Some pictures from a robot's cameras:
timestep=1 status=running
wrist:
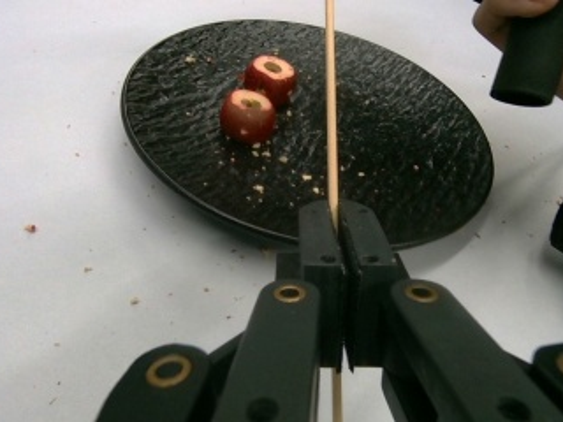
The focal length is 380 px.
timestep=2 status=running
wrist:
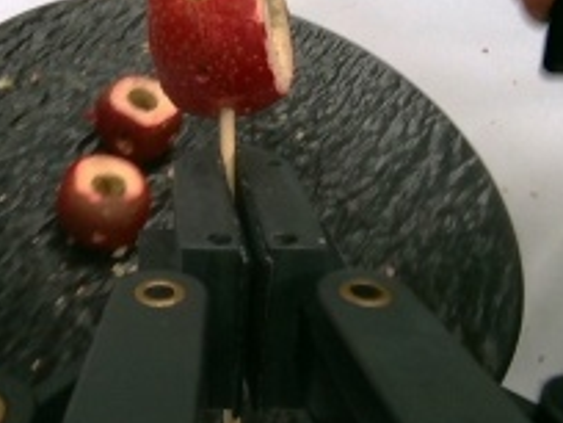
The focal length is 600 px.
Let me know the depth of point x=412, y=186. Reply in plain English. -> Depth: 237mm.
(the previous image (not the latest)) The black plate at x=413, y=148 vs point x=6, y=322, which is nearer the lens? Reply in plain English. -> Point x=6, y=322 is closer.
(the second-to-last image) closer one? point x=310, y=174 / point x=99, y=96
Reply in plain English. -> Point x=310, y=174 is closer to the camera.
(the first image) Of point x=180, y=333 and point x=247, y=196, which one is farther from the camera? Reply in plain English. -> Point x=247, y=196 is further away.
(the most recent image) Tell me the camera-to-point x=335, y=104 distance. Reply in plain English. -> Estimated at 257mm.
